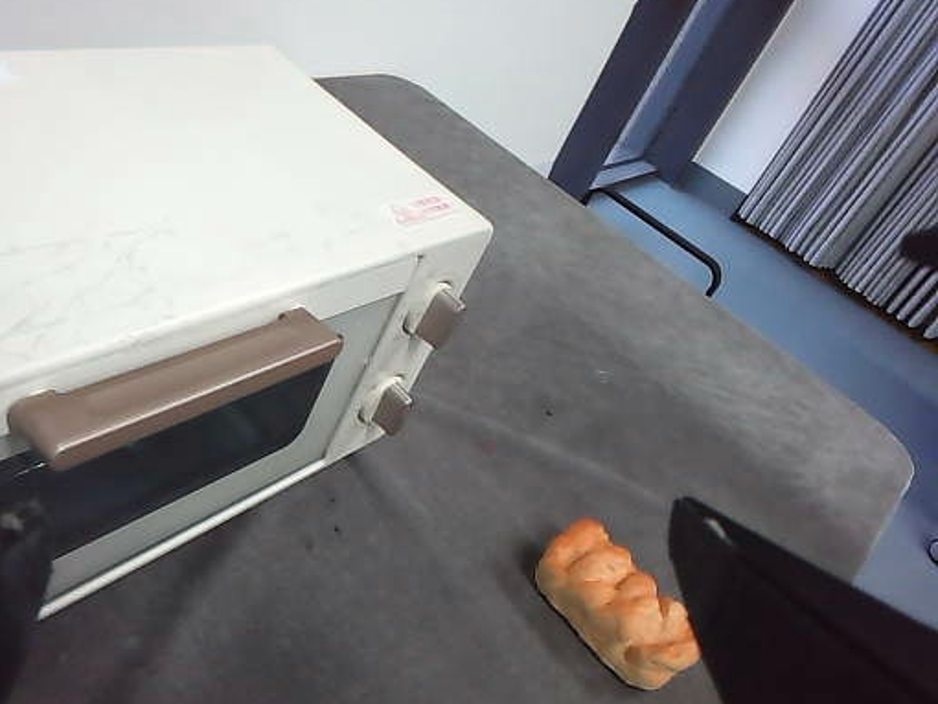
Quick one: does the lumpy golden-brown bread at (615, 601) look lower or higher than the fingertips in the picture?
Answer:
Lower.
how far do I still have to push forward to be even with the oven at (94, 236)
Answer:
Roughly 22 centimeters.
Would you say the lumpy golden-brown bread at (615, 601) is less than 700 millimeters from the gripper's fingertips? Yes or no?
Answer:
Yes.
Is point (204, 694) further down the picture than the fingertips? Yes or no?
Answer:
Yes.
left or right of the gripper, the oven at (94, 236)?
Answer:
Left.
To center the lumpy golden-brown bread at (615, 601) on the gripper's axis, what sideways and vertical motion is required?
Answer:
Right 15 centimeters, down 26 centimeters.
